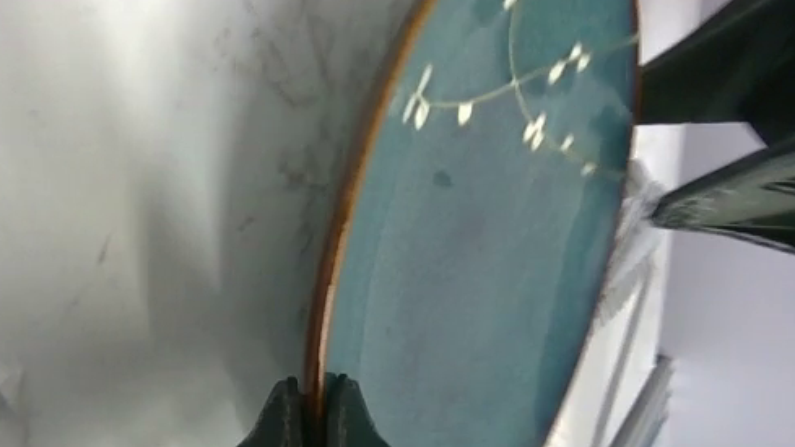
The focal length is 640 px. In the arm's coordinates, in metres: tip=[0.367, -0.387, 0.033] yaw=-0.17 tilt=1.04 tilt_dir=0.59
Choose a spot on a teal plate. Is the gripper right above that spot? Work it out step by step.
Teal plate: at (456, 296)
Going straight down, the gripper lands at: (259, 379)
Offset right in the picture ≈ 0.080 m
Offset up in the picture ≈ 0.010 m
Picture right, in the arm's axes = (cos(yaw), sin(yaw)) = (cos(-0.17), sin(-0.17)) = (0.986, -0.169)
Picture up, in the arm's axes = (-sin(yaw), cos(yaw)) = (0.169, 0.986)
Move = offset right × picture right + offset up × picture up = 0.080 × (0.986, -0.169) + 0.010 × (0.169, 0.986) = (0.081, -0.004) m
New position = tip + move = (0.367, -0.387) + (0.081, -0.004) = (0.448, -0.391) m
Distance to move = √(0.081² + (-0.004)²) = 0.081 m
Lined up (within 0.02 m)? 0.081 ≥ 0.02, so no
